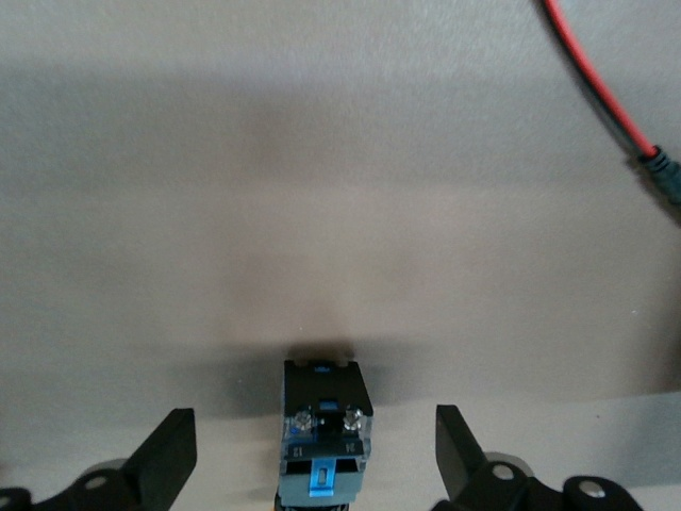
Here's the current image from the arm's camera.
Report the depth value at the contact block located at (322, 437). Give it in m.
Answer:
0.137 metres
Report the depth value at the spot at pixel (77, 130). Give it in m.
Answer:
0.117 metres
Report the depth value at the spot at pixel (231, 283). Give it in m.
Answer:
0.143 metres
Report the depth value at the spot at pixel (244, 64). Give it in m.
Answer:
0.115 metres
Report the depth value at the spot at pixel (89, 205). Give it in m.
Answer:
0.126 metres
